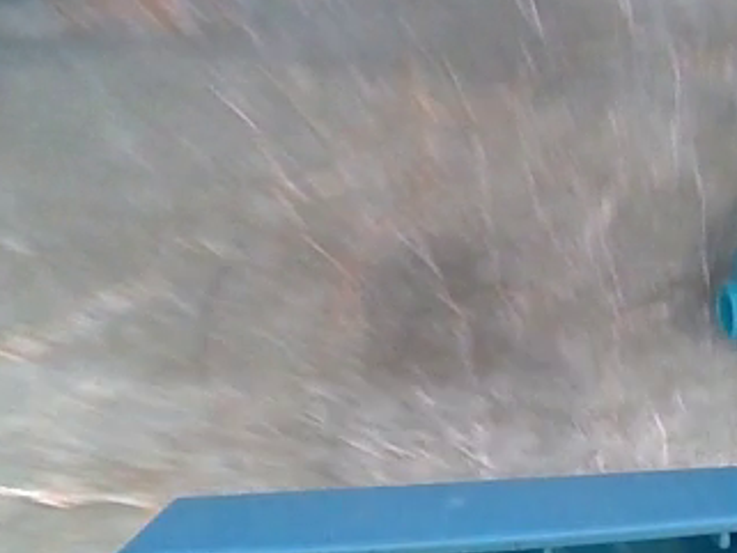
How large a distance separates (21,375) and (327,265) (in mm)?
54

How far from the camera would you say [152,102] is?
156 millimetres

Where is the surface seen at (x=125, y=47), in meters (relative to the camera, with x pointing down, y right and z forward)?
(-0.038, -0.040, 0.156)

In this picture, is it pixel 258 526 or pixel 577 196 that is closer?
pixel 258 526

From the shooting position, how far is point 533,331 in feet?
0.494

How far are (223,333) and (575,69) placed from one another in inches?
2.91

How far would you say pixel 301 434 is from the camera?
15.3cm

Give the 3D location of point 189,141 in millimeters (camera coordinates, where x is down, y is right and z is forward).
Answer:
(-23, -30, 155)

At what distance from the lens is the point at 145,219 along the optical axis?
6.13 inches

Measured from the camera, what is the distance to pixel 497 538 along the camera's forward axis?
3.09 inches

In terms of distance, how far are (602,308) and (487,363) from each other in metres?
0.022

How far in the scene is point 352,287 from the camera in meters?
0.153

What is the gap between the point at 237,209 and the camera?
0.155 metres

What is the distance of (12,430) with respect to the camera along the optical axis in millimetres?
156

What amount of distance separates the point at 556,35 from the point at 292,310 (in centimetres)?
6.4

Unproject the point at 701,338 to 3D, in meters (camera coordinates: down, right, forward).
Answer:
(0.011, 0.057, 0.148)

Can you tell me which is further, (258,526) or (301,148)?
(301,148)

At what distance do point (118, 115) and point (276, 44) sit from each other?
0.029m

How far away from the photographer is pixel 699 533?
78 millimetres

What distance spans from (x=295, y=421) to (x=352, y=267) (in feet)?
0.090
